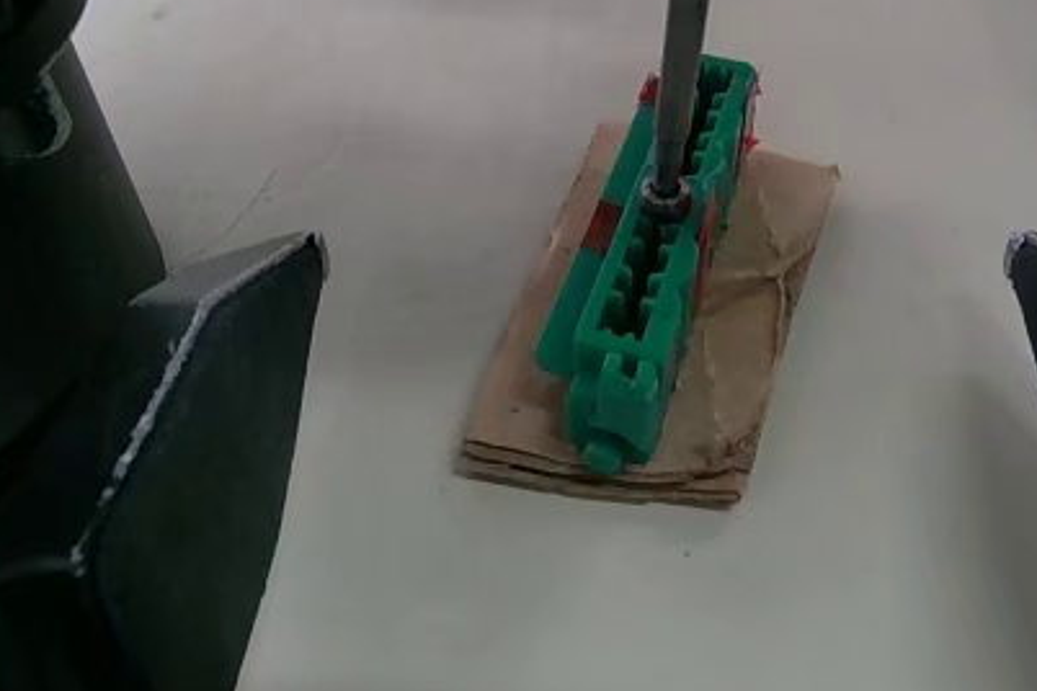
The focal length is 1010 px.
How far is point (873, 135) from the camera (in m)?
0.13
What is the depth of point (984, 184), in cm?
12.0
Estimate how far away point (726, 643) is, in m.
0.08
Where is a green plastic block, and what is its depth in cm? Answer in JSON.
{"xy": [622, 315], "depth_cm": 9.4}
